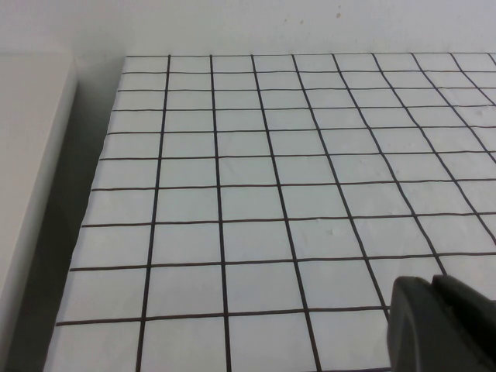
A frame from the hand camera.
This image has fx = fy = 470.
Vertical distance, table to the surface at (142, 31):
2.4 cm
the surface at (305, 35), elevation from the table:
2.0 cm
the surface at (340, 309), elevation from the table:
0.0 cm
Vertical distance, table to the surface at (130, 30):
2.6 cm
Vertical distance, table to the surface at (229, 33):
2.2 cm
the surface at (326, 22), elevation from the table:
3.4 cm
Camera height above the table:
23.6 cm
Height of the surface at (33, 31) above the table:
2.4 cm
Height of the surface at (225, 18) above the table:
3.8 cm
